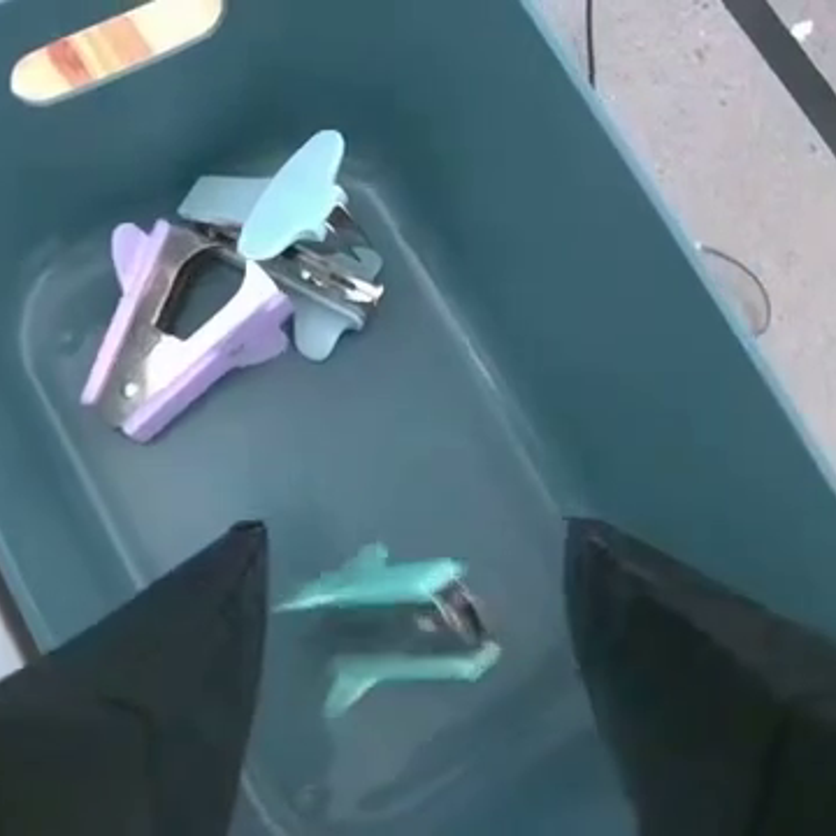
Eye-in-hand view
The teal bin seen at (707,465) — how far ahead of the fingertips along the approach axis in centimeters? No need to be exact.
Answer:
6 centimetres.
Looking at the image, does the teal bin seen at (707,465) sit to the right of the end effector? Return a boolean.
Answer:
True
